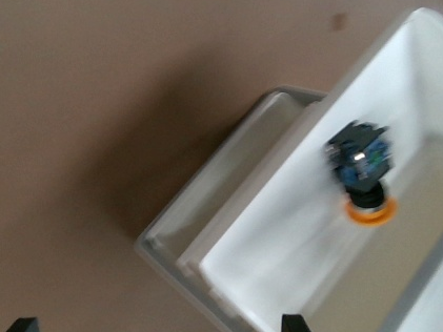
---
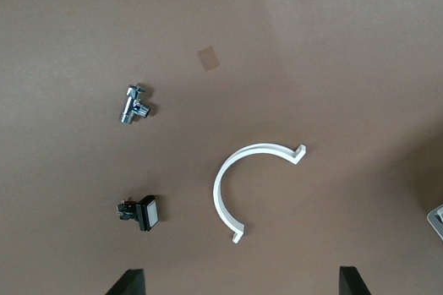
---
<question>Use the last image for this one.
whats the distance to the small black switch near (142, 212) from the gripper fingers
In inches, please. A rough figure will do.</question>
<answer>16 in from the fingertips.</answer>
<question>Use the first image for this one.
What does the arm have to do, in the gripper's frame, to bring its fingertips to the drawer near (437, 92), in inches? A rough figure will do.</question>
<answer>Approximately 9 in to the right, 5 in up and 8 in forward.</answer>
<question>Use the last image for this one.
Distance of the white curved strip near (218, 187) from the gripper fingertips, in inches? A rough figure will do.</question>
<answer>Around 14 in, I'd say.</answer>
